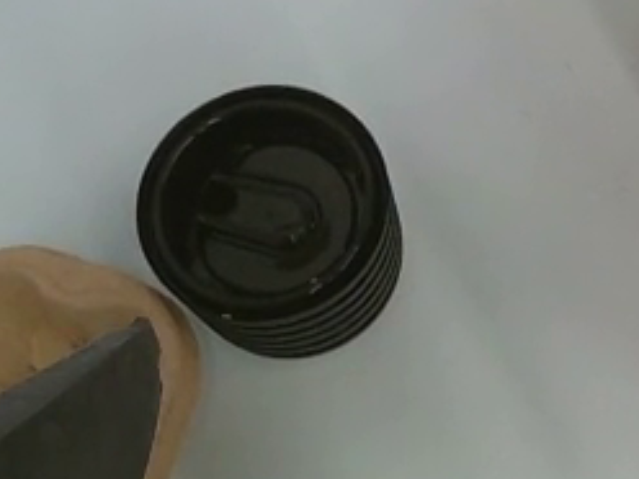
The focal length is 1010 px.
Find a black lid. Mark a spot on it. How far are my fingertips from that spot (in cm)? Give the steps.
Where the fingertips would meet: pixel (444, 352), depth ≈ 14.9 cm
Black lid: pixel (271, 227), depth ≈ 36.8 cm
Ahead = object depth - fingertip depth = 36.8 - 14.9 = 21.9 cm
Right of the fingertips ≈ -6.6 cm
Down from the fingertips ≈ -1.9 cm
Straight-line distance = sqrt(ahead^2 + right^2 + down^2) = sqrt(21.9^2 + (-6.6)^2 + (-1.9)^2) = 23.0 cm
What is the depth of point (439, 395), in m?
0.402
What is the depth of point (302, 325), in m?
0.361
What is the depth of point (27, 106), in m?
0.456
